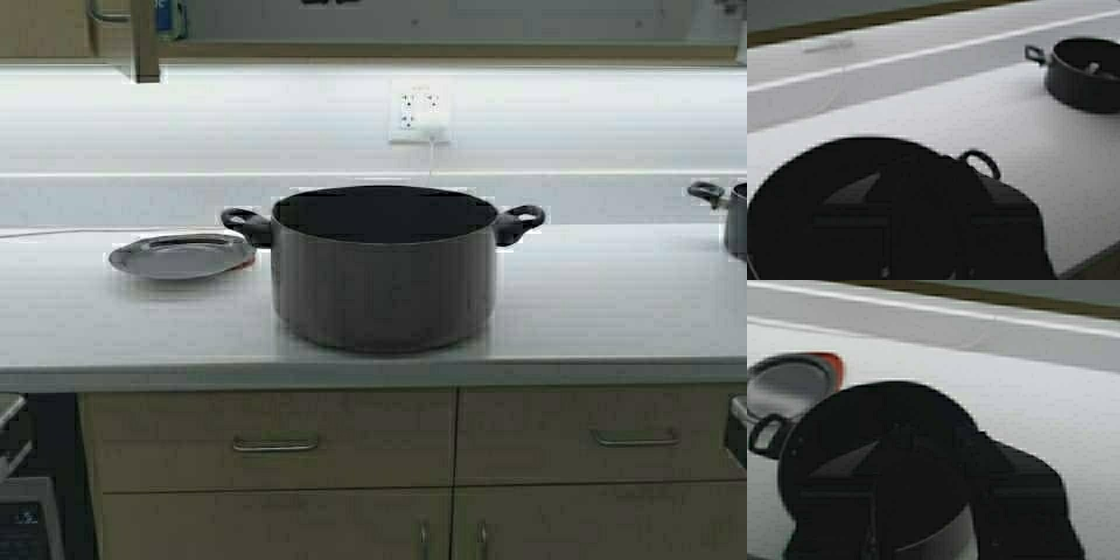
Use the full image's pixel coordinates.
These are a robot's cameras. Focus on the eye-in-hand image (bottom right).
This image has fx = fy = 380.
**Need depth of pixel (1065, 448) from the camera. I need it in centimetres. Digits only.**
68.7

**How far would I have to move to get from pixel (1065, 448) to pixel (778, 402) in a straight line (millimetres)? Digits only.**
559

